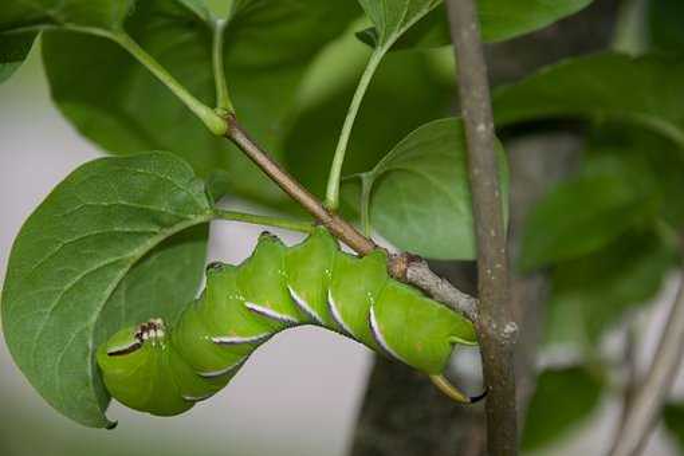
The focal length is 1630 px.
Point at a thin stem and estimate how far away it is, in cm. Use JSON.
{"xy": [349, 231], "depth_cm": 28.0}
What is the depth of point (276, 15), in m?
0.330
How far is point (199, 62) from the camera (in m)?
0.333
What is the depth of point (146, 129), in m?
0.356
